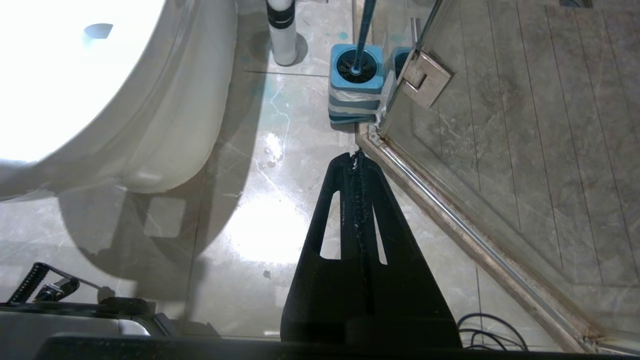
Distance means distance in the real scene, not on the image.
The Euclidean distance from the point at 326,154 to the point at 282,139 measures 10.5 centimetres.
The Euclidean distance from the point at 492,313 to the point at 206,294 measures 54.4 centimetres.
The Euclidean distance from the point at 103,275 to the point at 296,172 measures 43.2 centimetres.
Relative to the camera, the point at 282,139 sits at a depth of 71.7 centimetres.
From where the picture was taken, the point at 296,172 is about 69.2 centimetres away.
From the lens, the point at 103,275 is about 62.7 centimetres away.
Along the camera's viewing axis, the point at 169,290 is 61.8 centimetres out.
